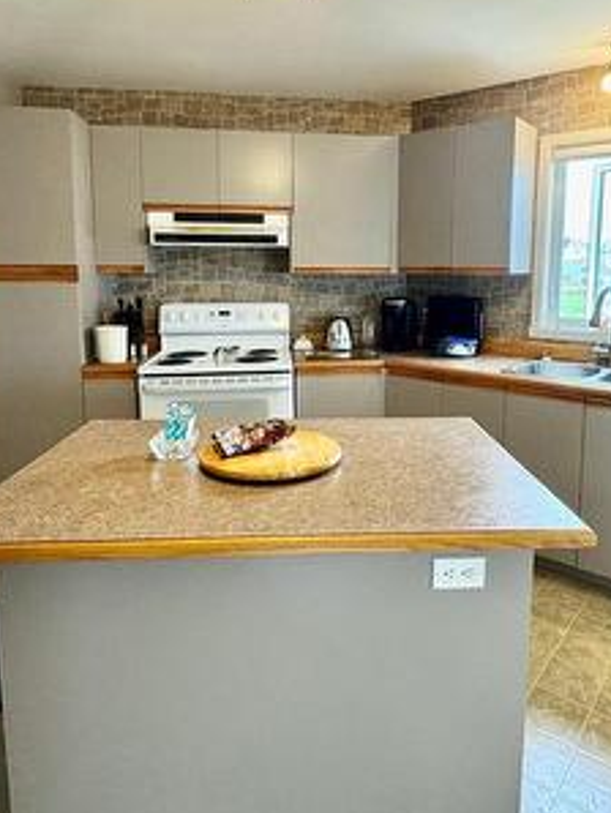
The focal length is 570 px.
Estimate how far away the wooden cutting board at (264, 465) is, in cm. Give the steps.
Edge pixels: (199, 469), (342, 448)
Physical span: about 35.9 cm
Apparent span = sqrt((342 - 199)^2 + (469 - 448)^2) = 145 px
Distance from the camera = focal length * physical span / apparent span = 570 * 35.9 / 145 = 141.1 cm
